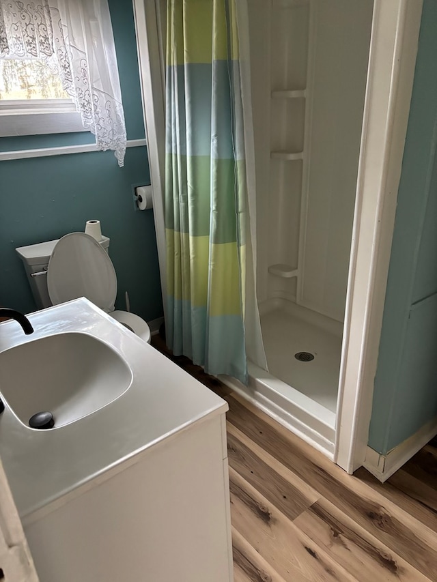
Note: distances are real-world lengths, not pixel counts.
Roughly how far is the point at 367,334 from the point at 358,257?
26 cm

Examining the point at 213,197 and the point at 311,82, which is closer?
the point at 213,197

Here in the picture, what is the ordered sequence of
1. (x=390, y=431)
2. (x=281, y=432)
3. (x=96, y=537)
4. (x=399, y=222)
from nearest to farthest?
1. (x=96, y=537)
2. (x=399, y=222)
3. (x=390, y=431)
4. (x=281, y=432)

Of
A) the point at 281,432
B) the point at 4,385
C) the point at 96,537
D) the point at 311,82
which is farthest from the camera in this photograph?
the point at 311,82

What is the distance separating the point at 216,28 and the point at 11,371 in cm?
136

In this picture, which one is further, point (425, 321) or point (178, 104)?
point (178, 104)

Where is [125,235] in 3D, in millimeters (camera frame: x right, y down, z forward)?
(-514, -307, 2365)

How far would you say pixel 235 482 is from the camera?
165 centimetres

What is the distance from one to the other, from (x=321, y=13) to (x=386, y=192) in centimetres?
134

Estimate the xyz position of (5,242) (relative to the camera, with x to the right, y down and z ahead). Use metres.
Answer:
(-0.98, -0.22, 1.97)

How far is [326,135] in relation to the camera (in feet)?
7.39

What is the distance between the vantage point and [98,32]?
1896mm

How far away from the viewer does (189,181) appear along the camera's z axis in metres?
1.86

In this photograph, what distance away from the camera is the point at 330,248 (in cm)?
243

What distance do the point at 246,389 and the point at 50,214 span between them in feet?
4.19

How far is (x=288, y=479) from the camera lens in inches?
64.7

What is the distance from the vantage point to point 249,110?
1.68 m

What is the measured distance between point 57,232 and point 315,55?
5.18 ft

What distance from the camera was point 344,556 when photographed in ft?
4.50

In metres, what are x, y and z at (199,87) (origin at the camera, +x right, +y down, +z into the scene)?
(-0.08, -0.82, 1.72)

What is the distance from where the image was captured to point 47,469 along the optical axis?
0.71 m

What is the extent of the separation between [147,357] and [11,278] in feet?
4.29

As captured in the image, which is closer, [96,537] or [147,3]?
[96,537]
